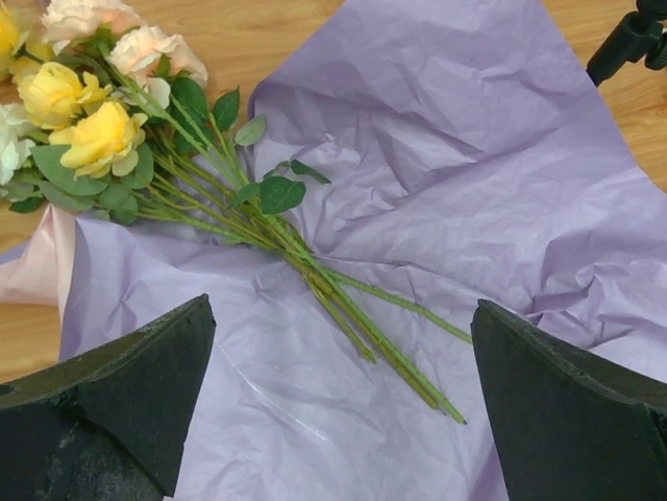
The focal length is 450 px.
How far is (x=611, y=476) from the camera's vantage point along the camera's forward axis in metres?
0.071

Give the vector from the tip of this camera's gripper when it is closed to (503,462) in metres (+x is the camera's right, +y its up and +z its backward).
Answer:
(0.043, -0.038, 0.031)

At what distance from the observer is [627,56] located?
0.874ft

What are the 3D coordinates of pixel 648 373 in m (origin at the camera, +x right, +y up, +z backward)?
(0.224, -0.087, -0.310)

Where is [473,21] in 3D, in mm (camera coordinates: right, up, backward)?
(77, 126, -245)

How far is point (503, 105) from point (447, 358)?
0.190m

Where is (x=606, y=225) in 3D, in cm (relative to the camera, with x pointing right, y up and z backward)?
(22.1, 2.0, -35.7)

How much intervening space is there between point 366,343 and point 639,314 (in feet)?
0.674

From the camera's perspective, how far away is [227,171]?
36.8 cm

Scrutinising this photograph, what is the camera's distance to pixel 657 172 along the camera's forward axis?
1.310ft

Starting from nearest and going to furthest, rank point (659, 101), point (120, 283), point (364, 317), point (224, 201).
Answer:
point (120, 283), point (364, 317), point (224, 201), point (659, 101)

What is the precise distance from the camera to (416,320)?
354 millimetres

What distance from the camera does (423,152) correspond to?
0.319 metres

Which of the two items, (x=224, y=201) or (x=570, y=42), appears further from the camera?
(x=570, y=42)

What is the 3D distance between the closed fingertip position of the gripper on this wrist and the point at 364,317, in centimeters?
19.9

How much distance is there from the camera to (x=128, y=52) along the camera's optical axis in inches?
13.76

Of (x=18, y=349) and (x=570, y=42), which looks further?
(x=570, y=42)

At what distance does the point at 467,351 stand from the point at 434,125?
0.574 feet

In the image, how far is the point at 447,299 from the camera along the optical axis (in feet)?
1.130

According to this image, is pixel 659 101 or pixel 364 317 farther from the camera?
pixel 659 101

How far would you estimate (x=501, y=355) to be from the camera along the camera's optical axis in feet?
0.395

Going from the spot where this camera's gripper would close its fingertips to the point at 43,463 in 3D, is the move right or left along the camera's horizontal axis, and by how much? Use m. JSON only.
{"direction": "left", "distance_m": 0.045}

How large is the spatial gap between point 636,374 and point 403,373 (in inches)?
10.38

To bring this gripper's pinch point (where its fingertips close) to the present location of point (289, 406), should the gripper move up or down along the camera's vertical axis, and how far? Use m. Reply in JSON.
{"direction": "down", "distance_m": 0.096}

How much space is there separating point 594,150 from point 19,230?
0.467 m

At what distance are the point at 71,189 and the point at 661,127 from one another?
1.687 feet

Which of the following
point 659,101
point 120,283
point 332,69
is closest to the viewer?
point 332,69
